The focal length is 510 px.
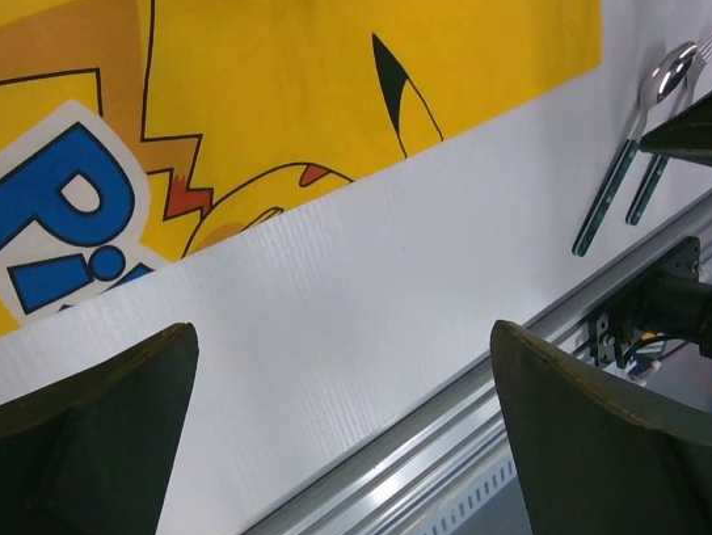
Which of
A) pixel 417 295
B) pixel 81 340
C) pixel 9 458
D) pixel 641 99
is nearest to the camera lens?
pixel 9 458

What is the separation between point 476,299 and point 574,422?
0.325 meters

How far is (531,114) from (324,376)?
25.3 centimetres

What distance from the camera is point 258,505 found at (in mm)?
341

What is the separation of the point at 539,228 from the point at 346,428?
23.1 cm

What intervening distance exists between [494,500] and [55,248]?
450mm

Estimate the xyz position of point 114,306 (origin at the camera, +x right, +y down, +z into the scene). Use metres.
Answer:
(-0.122, 0.020, 0.254)

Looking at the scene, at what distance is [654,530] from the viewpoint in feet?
0.234

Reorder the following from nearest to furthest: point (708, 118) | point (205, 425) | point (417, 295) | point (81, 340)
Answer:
point (81, 340) < point (205, 425) < point (417, 295) < point (708, 118)

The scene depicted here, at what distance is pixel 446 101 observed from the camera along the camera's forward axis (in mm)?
345

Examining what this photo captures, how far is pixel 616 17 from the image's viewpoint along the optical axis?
1.402 ft

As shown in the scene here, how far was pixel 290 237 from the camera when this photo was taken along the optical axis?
0.303 metres

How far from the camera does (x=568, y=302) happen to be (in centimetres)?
49.6

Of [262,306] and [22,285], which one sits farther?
[262,306]

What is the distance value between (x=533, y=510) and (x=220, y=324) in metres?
0.211

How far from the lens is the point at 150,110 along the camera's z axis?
240mm

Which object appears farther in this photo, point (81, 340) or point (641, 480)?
point (81, 340)

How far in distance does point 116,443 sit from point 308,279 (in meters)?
0.223

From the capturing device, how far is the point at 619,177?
48.0 cm

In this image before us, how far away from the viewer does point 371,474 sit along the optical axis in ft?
1.294

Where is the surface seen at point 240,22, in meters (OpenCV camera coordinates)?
(-0.058, -0.123, 0.254)

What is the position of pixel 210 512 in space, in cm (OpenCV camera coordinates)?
(-9.3, 15.5, 32.0)

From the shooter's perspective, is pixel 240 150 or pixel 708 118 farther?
pixel 708 118
